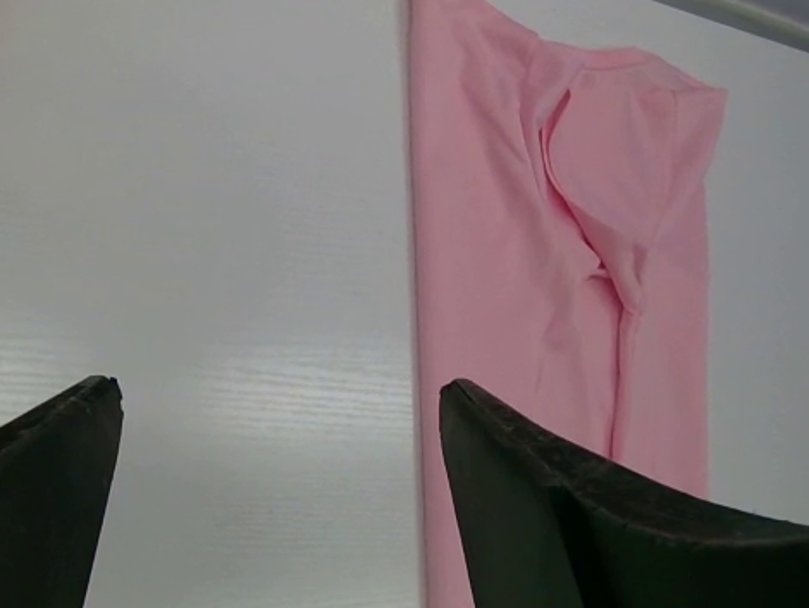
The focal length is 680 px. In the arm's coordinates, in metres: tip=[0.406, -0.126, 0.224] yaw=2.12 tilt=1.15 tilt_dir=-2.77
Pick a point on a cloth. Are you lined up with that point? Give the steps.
Cloth: pixel (561, 155)
Where the gripper would land if lowered straight down: (146, 435)
Gap right in the picture ≈ 0.271 m
Gap up in the picture ≈ 0.192 m
Picture right, in the arm's axes = (cos(yaw), sin(yaw)) = (cos(2.12), sin(2.12)) = (-0.522, 0.853)
Picture up, in the arm's axes = (-sin(yaw), cos(yaw)) = (-0.853, -0.522)
Move = gap right × picture right + gap up × picture up = 0.271 × (-0.522, 0.853) + 0.192 × (-0.853, -0.522) = (-0.305, 0.131) m
Target = tip + move = (0.406, -0.126) + (-0.305, 0.131) = (0.101, 0.005) m
Distance to move = √((-0.305)² + 0.131²) = 0.332 m
Lined up (within 0.02 m)? 0.332 ≥ 0.02, so no
